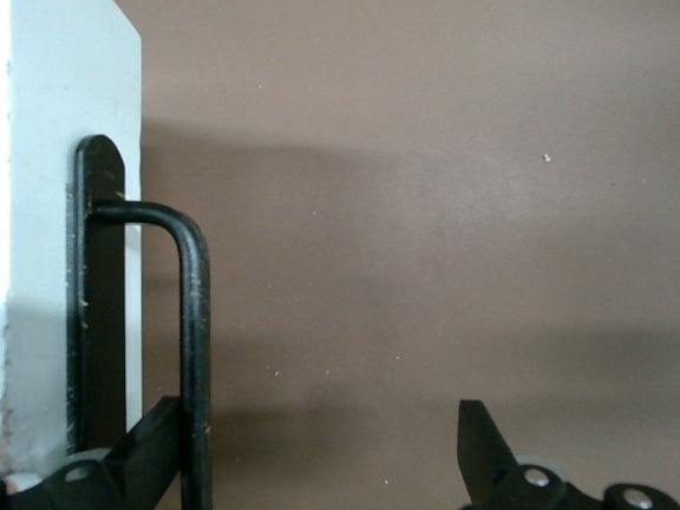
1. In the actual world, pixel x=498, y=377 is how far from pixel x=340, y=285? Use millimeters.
119 mm.
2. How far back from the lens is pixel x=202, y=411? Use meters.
0.142 m.
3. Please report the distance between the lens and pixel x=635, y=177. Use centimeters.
30.0 cm.
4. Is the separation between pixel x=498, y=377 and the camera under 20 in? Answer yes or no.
Yes.
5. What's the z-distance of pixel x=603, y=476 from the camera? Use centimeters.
29.2 cm.
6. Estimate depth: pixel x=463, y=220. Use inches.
11.7 in.
